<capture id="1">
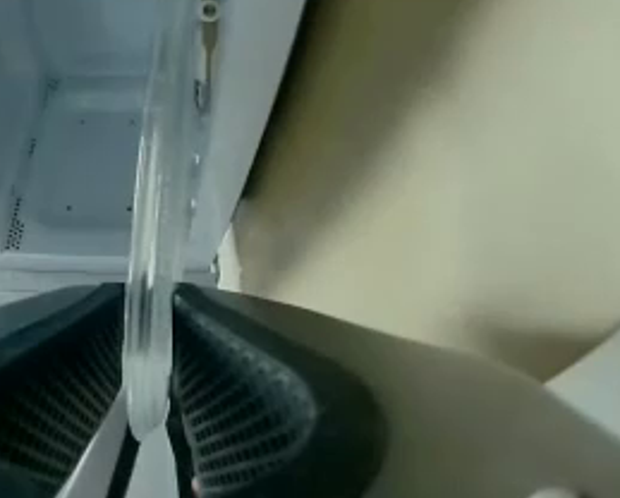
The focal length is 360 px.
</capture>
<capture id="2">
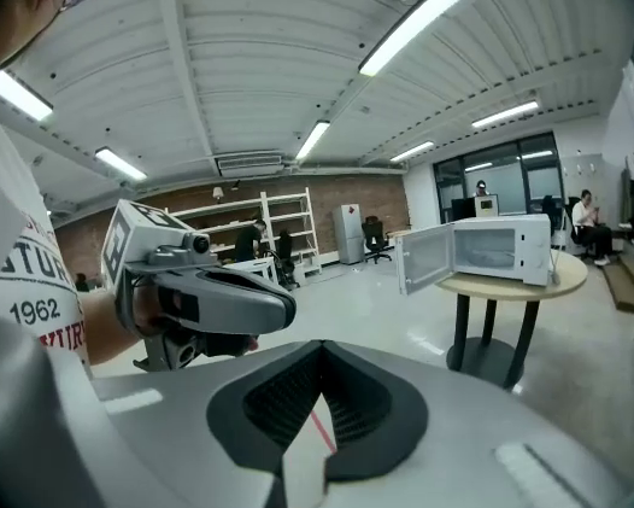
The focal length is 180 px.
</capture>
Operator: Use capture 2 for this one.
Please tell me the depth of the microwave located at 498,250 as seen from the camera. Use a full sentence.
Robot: The distance from the camera to the microwave located at 498,250 is 0.602 m.
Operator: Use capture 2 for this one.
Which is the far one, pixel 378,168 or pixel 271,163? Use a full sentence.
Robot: Comparing pixel 378,168 with pixel 271,163, the object at greater depth is pixel 378,168.
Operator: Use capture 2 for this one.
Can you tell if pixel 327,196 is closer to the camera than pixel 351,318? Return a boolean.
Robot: False
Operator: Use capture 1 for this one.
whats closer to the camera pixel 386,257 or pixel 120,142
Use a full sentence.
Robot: For pixel 386,257 versus pixel 120,142, closer to the camera is pixel 386,257.
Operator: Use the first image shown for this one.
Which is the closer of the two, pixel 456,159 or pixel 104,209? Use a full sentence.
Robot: When pixel 456,159 and pixel 104,209 are compared by distance to the camera, the closer is pixel 456,159.
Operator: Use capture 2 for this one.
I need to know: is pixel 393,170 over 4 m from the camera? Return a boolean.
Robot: True
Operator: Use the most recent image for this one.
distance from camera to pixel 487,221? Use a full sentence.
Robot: From where the picture was taken, pixel 487,221 is about 0.618 m away.
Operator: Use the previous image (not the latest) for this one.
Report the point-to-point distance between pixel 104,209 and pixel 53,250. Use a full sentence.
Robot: In the real scene, pixel 104,209 and pixel 53,250 are separated by 0.070 m, point to point.
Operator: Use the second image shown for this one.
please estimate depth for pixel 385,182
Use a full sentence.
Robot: The z-distance from the camera to pixel 385,182 is 5.820 m.
